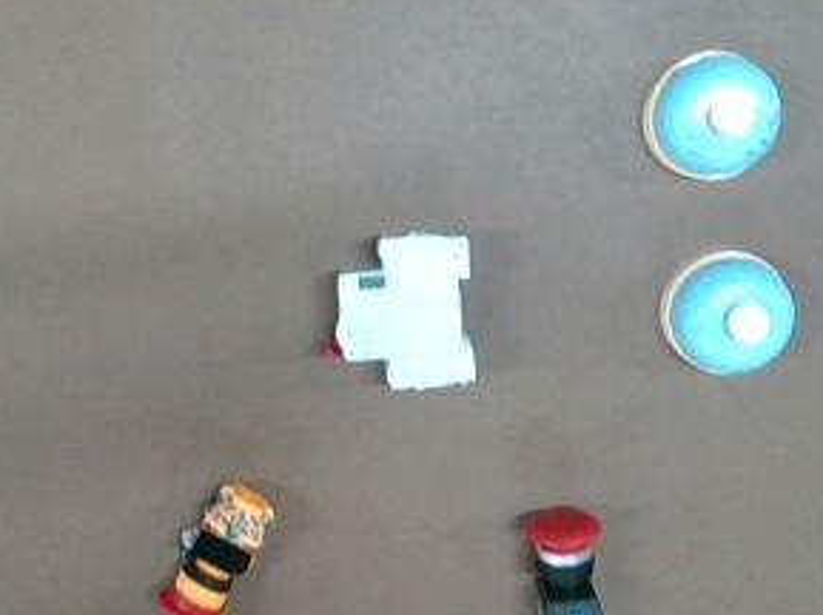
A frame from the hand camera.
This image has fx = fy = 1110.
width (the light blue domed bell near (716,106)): 0.063 m.
